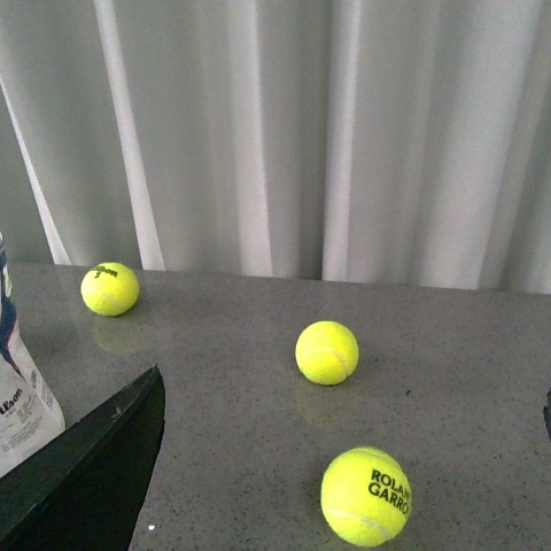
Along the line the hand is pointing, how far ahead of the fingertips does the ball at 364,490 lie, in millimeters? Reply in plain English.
The remaining forward travel before the fingers are even with the ball at 364,490 is 126 mm.

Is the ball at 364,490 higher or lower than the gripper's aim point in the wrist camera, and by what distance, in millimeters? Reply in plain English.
In end-effector coordinates, the vertical delta from the gripper's pointing axis to the ball at 364,490 is 216 mm down.

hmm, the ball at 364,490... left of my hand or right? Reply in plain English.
To line up with the ball at 364,490, the gripper must shift right.

